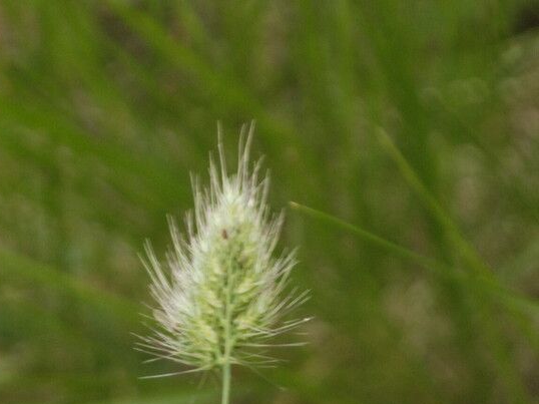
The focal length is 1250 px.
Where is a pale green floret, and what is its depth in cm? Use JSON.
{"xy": [222, 275], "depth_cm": 19.5}
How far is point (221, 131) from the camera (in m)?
0.301
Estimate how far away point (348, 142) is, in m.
0.282
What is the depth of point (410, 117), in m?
0.252
